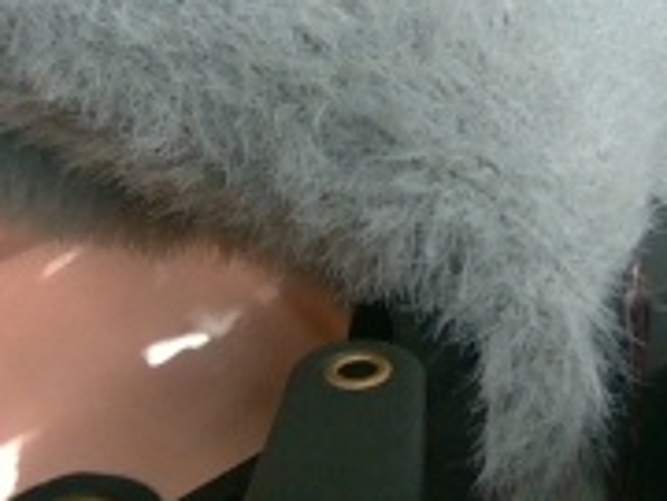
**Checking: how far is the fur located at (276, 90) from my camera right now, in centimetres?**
~8 cm

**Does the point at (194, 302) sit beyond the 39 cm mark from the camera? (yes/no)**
no

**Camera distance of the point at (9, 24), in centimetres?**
~8 cm

